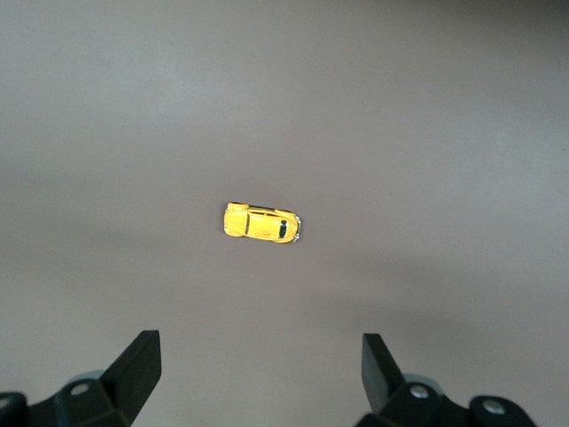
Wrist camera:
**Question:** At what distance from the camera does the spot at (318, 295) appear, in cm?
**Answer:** 52.3 cm.

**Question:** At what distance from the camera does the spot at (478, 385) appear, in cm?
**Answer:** 53.3 cm.

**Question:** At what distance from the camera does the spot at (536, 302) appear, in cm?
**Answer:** 50.8 cm.

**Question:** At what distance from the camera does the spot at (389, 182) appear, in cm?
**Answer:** 49.1 cm.

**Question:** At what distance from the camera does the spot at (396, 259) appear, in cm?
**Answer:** 50.8 cm.

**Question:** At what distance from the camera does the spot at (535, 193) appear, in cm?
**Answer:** 48.3 cm.

